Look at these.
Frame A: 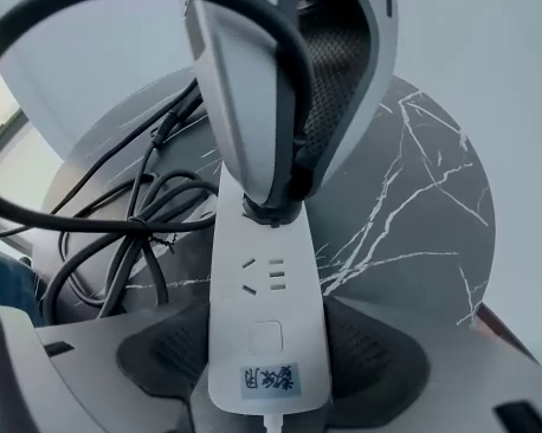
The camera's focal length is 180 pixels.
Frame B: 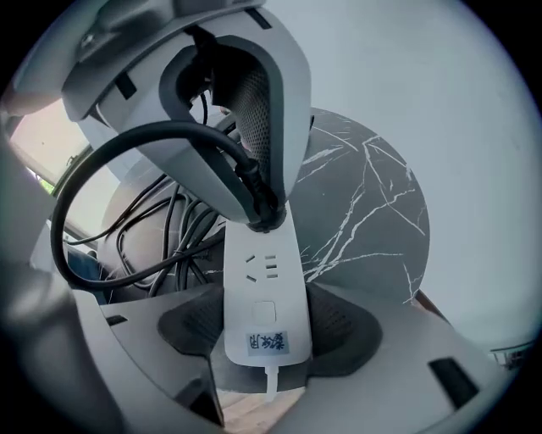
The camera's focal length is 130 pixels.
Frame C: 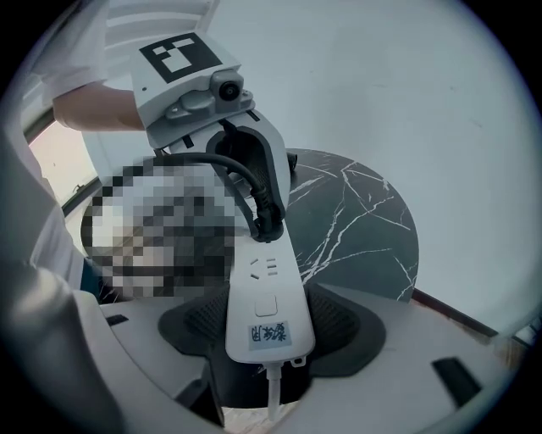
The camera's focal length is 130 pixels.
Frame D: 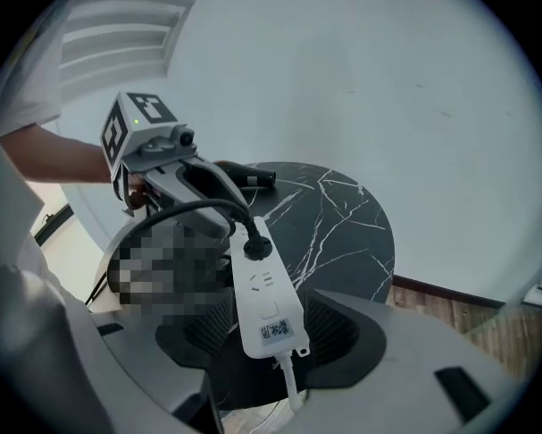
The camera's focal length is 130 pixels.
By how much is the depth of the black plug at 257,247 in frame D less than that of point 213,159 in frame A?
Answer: 2.5 centimeters
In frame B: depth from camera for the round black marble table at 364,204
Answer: 14.4 centimeters
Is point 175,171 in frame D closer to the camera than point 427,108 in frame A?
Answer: yes
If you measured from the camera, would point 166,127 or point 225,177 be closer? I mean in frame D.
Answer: point 166,127
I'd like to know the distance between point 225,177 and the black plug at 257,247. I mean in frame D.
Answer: 10.1 centimeters
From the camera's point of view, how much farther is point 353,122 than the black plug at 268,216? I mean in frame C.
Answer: 25.7 centimeters
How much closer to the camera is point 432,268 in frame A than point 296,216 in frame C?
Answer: 8.9 centimeters
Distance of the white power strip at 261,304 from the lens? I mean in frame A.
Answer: 8.4 centimeters
